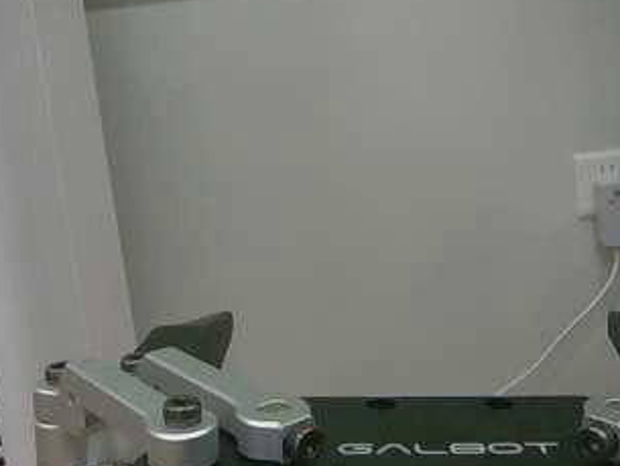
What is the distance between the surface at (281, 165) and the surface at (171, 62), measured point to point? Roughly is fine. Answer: 0.19 m
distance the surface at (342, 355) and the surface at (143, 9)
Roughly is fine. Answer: 0.52 m
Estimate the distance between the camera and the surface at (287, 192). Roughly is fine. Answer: 1.05 m
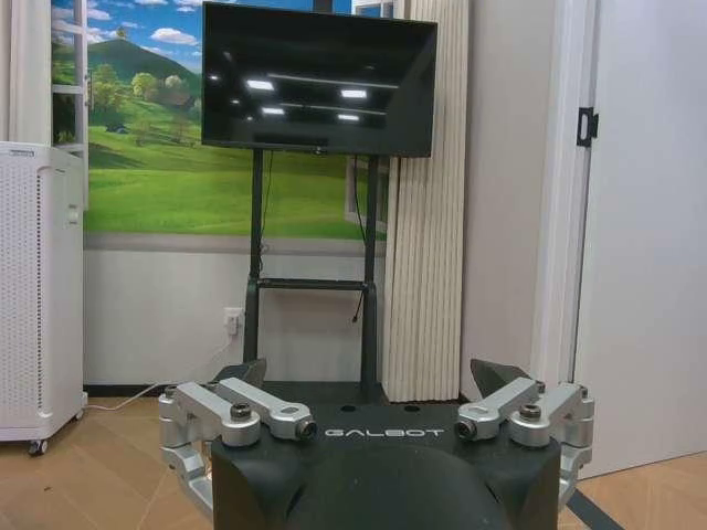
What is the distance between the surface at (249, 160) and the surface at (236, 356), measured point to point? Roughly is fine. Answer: 0.94 m
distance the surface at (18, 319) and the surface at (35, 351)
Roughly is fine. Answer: 0.12 m
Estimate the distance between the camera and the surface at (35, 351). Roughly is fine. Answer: 1.47 m
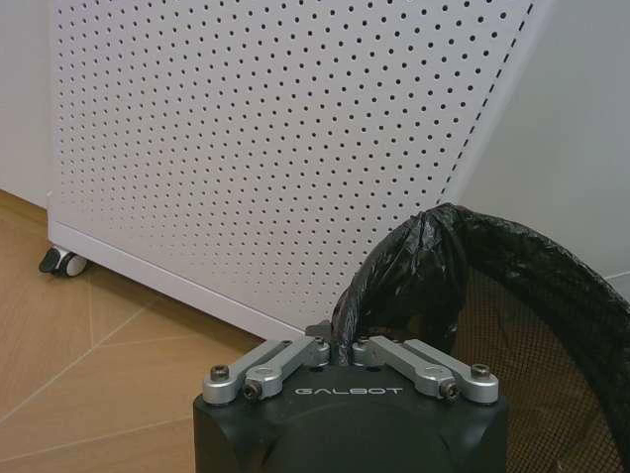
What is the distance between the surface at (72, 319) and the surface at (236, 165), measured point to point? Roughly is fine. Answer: 0.34 m
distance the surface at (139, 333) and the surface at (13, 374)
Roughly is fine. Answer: 0.15 m
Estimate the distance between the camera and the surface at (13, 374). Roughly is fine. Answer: 0.47 m
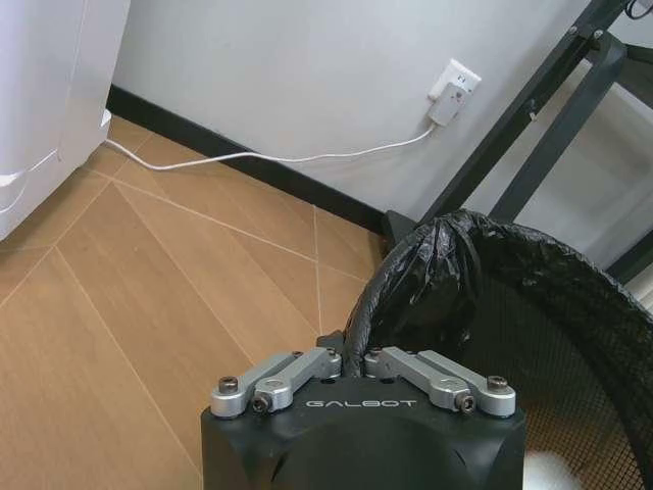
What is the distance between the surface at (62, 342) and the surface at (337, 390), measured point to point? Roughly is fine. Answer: 0.42 m
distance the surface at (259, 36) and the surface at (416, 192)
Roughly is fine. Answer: 0.51 m
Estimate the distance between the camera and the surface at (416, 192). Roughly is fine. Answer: 1.01 m
